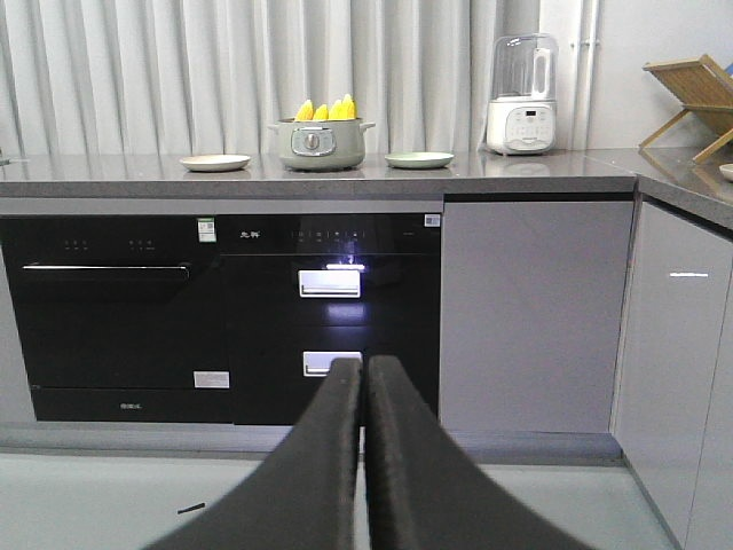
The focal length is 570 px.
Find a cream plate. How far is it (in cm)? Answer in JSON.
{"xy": [199, 160], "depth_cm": 163.8}
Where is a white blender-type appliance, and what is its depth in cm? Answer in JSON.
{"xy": [520, 128], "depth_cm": 174.9}
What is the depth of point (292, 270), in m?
1.535
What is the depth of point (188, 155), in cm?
201.8
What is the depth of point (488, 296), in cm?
147.6
